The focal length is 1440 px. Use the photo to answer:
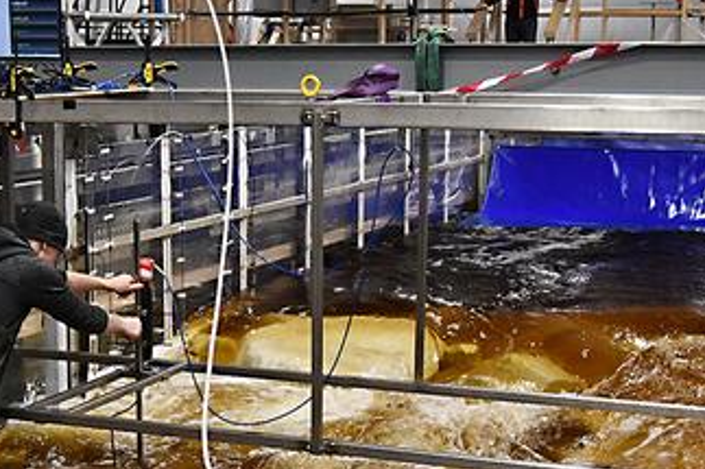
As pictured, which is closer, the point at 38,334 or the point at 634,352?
the point at 38,334

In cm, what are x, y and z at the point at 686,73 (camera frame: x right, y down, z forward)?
(176, -85, 804)

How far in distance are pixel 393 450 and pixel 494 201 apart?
9.63 meters

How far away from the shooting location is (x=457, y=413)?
8.76m

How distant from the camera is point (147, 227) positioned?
30.1 feet

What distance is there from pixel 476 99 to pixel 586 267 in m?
7.80

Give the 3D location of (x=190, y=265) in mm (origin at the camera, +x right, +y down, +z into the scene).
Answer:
(-1131, 212, 10067)

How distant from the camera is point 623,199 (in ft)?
49.6

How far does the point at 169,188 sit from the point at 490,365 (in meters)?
2.50

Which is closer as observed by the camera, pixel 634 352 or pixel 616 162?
pixel 634 352

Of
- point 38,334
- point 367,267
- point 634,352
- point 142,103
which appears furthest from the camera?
point 367,267

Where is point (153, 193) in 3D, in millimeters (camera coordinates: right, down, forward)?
(-1285, -270, 9304)

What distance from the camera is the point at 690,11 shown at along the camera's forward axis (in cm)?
1421

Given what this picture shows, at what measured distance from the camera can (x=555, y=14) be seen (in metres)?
13.1

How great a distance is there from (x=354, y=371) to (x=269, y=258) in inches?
94.4

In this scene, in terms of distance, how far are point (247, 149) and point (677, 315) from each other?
145 inches

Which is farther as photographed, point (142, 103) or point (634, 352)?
point (634, 352)

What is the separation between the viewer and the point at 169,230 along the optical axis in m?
9.40

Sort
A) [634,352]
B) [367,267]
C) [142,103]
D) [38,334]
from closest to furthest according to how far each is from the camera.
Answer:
[142,103] < [38,334] < [634,352] < [367,267]

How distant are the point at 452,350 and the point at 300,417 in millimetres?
2177

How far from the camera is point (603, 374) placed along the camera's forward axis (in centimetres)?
1002

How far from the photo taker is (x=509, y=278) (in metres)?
13.0

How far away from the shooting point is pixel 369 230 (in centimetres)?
1391
